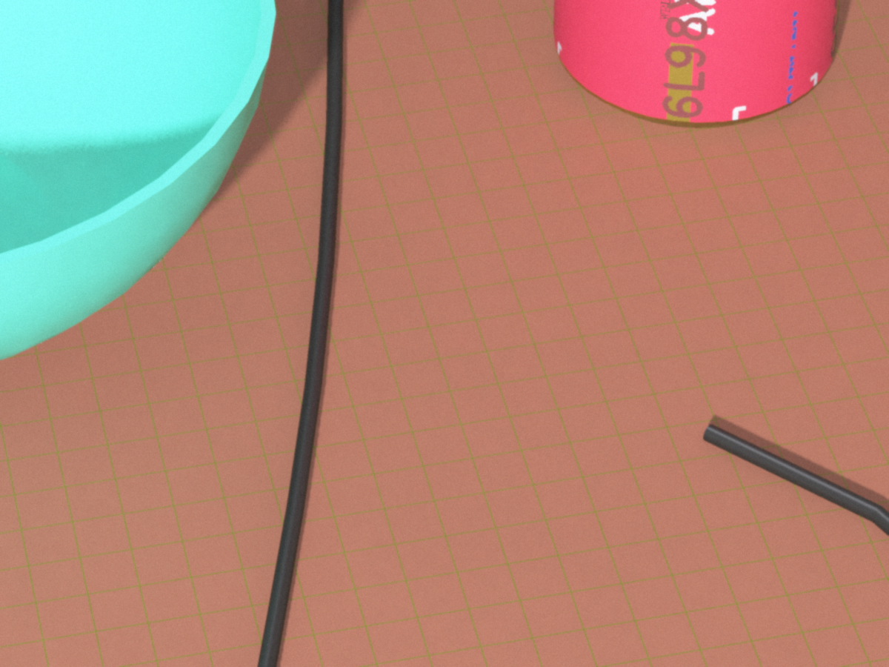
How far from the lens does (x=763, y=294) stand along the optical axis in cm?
79.3

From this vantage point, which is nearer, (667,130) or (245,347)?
(245,347)

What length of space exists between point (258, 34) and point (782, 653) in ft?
0.555

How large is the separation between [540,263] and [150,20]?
4.10 inches

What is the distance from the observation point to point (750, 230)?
0.809m

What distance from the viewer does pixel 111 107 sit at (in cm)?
82.0

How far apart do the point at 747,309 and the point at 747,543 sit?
0.071 metres

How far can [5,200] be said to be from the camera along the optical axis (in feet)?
2.661

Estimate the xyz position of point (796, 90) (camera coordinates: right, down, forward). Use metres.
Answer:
(0.081, -0.055, 0.834)

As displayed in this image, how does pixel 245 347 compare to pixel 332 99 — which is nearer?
pixel 245 347

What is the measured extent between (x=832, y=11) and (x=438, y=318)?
12.2 centimetres

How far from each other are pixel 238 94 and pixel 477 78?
0.117 m

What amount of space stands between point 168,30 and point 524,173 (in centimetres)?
8.6

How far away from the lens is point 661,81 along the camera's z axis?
82.4 centimetres

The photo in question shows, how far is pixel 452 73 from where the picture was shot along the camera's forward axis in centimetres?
85.1

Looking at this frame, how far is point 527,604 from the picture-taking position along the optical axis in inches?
28.52

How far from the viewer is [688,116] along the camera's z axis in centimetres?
82.9

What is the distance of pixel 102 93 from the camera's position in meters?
0.823

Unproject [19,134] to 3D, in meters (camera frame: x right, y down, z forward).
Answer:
(-0.096, -0.045, 0.826)

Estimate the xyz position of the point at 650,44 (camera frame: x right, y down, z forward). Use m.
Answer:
(0.046, -0.065, 0.818)
